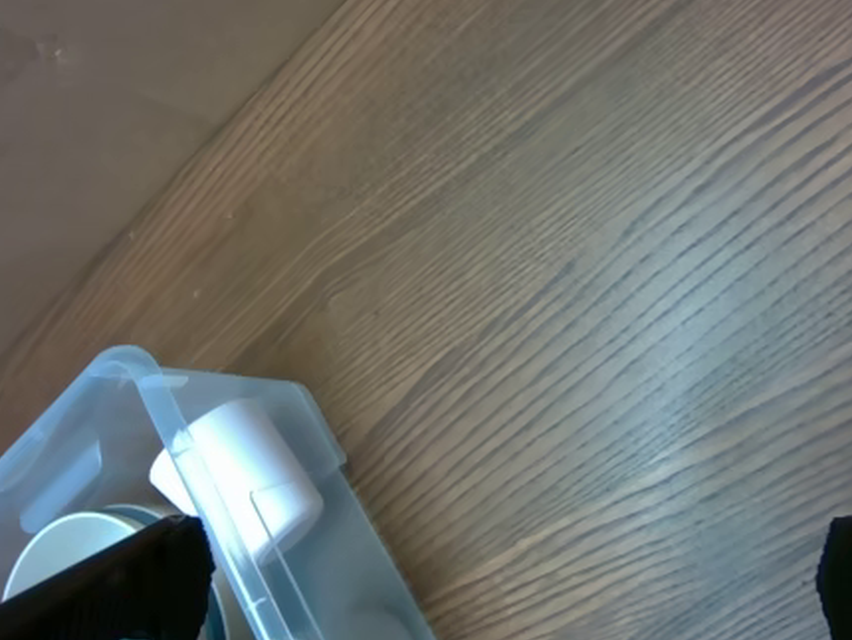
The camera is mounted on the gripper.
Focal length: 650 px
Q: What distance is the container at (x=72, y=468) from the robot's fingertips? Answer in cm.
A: 39.6 centimetres
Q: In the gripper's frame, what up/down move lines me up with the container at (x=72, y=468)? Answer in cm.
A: down 17.2 centimetres
